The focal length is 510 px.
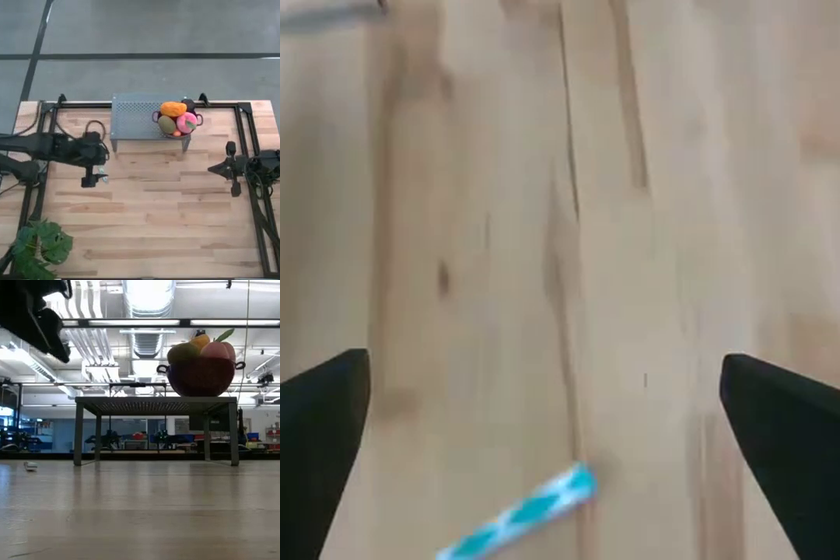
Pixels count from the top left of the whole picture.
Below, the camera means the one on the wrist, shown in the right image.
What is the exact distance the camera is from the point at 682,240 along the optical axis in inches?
11.79

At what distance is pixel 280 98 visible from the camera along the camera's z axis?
0.35 m

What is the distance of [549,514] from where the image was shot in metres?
0.25

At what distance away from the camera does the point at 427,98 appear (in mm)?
342

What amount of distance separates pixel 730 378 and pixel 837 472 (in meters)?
0.03

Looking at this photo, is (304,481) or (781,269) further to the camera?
(781,269)

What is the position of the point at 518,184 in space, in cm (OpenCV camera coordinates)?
(-2.7, -6.0, 31.7)

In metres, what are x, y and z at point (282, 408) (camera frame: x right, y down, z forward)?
(-0.043, 0.020, 0.073)

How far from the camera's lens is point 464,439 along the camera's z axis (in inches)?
10.67

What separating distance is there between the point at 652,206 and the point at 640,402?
11.4 centimetres

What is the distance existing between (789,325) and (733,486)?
0.09 metres

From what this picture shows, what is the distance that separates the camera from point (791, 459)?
90mm

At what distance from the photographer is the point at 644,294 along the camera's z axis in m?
0.29

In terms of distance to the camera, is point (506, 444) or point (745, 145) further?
point (745, 145)

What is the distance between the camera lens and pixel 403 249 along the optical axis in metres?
0.31

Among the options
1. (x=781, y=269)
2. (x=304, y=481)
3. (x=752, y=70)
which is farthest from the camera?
(x=752, y=70)

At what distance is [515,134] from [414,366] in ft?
0.53
